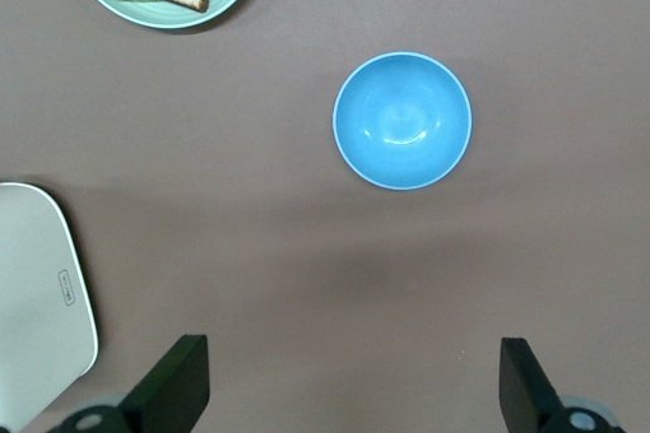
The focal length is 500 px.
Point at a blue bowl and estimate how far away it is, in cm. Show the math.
Location: (402, 115)
Edge pixels: (333, 120), (470, 120)
Apparent size = 470 − 333 = 137 px
Actual size ≈ 14.0 cm
Distance from the camera = focal length × actual size / apparent size = 500 × 14.0 / 137 = 51.1 cm
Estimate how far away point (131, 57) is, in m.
0.514
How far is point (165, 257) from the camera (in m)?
0.553
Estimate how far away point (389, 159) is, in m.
0.528
